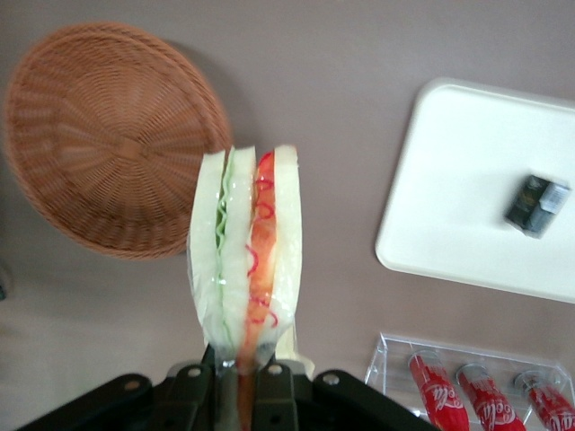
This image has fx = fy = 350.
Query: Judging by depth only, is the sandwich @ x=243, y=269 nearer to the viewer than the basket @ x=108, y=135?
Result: Yep.
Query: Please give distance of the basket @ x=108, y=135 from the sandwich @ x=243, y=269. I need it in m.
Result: 0.426 metres.
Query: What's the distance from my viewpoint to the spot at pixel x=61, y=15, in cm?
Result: 43.4 centimetres.
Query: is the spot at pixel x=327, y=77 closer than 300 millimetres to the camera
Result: Nope.
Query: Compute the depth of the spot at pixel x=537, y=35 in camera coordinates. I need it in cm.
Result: 42.0 centimetres.
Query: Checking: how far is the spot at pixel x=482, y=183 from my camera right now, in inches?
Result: 19.0 inches.
